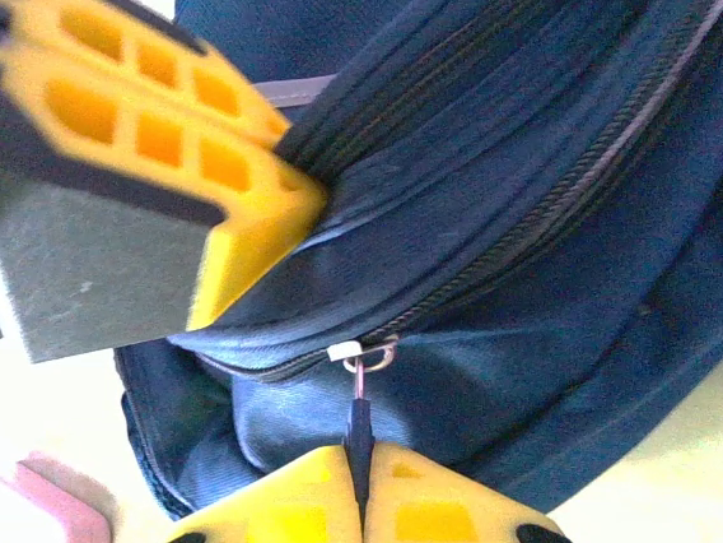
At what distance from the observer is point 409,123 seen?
0.323 feet

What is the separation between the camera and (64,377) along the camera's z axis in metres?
0.38

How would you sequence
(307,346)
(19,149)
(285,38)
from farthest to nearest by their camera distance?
(285,38)
(307,346)
(19,149)

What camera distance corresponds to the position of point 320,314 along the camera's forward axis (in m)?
0.11

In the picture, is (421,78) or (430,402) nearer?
(421,78)

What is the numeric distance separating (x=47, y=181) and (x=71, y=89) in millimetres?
20

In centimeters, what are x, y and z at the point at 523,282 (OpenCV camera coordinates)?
(4.0, 0.3, 12.3)

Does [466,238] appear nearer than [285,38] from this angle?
Yes

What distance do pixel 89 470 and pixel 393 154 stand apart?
348 mm

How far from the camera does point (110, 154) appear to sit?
7.0 cm

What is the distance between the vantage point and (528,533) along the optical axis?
61mm

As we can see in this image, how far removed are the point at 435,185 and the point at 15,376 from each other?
1.537 ft

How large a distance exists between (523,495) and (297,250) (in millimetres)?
92

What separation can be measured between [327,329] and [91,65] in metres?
0.07

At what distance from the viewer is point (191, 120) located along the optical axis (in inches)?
3.43

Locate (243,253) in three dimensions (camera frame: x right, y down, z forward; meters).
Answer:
(-0.021, -0.003, 0.089)

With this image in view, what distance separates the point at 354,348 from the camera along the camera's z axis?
0.376 feet

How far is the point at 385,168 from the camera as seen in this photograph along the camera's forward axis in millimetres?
100

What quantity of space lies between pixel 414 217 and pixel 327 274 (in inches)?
0.91

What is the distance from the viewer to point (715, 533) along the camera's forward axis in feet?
0.50

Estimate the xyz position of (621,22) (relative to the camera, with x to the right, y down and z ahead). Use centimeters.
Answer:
(5.2, -5.0, 10.0)

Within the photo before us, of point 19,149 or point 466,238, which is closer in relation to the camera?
point 19,149

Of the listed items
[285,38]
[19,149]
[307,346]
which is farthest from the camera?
[285,38]
